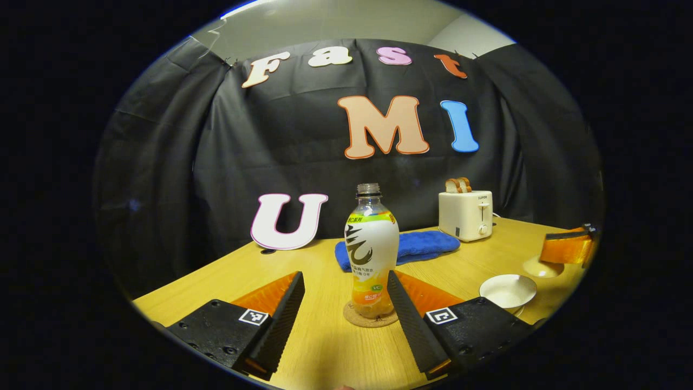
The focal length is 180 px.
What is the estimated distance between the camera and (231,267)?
1.209ft

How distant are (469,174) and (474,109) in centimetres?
40.9

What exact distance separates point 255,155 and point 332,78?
58.9cm

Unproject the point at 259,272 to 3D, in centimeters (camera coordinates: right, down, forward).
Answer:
(-21.9, 21.6, 36.1)

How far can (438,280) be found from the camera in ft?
0.85

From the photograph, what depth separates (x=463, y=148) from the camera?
24.86 inches

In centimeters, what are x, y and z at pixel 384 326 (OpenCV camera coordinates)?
(5.2, 19.8, 16.8)

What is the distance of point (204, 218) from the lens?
1.940ft

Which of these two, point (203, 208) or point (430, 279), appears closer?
point (430, 279)

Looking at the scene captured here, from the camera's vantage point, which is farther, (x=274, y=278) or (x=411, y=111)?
(x=411, y=111)

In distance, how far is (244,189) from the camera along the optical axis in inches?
26.70

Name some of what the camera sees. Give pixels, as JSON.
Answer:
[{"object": "wooden table", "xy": [509, 249]}, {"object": "uncapped water bottle", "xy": [371, 252]}, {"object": "open white teacup", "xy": [508, 291]}]

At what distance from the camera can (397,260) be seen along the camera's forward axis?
1.228 ft

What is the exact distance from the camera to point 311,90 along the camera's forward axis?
2.254 ft

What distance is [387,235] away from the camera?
0.17m

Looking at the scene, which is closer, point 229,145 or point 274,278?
point 274,278

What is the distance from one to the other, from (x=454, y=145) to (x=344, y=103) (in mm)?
546

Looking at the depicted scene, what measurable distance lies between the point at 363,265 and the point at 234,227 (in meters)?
0.72
